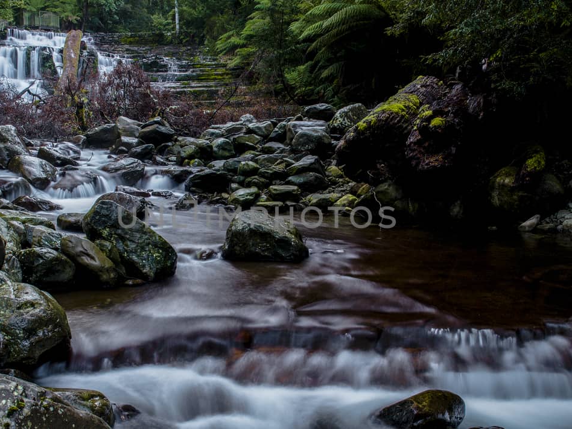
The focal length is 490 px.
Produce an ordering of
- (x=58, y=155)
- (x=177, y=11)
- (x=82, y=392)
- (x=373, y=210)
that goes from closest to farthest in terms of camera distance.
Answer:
(x=82, y=392)
(x=373, y=210)
(x=58, y=155)
(x=177, y=11)

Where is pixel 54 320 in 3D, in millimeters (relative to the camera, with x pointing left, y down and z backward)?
(1437, 657, -2964)

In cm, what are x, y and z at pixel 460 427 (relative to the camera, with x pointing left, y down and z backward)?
(-98, 120, -285)

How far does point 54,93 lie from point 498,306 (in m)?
13.8

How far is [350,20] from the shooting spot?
1187 centimetres

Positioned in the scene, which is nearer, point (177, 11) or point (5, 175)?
point (5, 175)

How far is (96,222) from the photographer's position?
4.61 metres

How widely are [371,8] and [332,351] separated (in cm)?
1015

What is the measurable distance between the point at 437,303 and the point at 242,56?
17.0 meters

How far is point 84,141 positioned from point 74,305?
913cm

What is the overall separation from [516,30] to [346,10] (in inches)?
261

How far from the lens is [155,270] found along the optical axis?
4613 millimetres

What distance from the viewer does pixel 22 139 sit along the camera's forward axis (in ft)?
34.8

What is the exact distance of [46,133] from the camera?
1247 centimetres

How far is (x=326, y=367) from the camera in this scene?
3368 mm

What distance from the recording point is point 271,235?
5380 millimetres

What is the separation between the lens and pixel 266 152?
34.3ft

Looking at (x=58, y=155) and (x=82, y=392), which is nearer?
(x=82, y=392)

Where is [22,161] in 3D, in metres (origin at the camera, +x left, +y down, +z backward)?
(4.56, -0.92, -8.23)

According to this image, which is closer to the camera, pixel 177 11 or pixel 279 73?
pixel 279 73

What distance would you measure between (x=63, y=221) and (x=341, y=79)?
1009 centimetres

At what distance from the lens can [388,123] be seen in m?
7.18

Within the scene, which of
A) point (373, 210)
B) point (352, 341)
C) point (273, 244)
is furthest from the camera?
point (373, 210)
